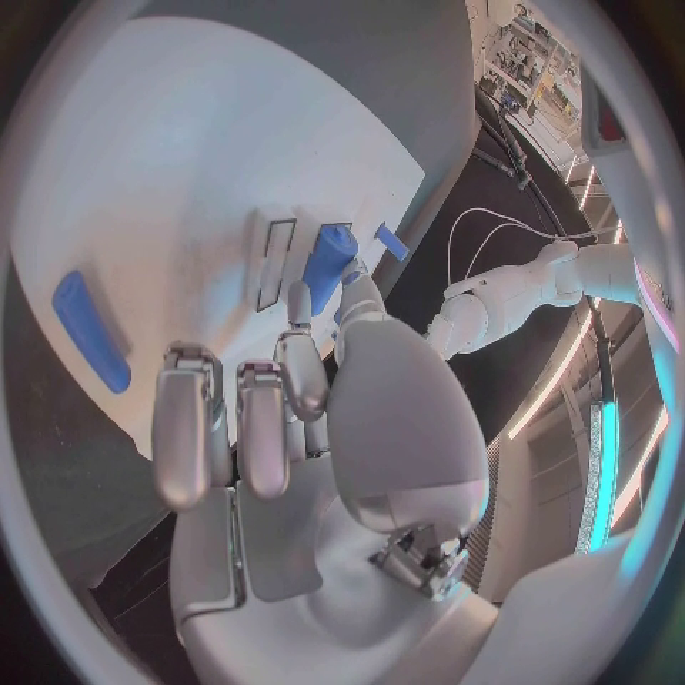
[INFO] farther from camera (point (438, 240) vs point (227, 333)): point (438, 240)
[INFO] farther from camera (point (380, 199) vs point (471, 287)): point (471, 287)
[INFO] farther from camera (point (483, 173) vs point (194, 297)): point (483, 173)
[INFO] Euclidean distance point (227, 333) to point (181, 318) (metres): 0.04
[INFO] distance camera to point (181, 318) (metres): 0.09
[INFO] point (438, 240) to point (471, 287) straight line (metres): 0.35
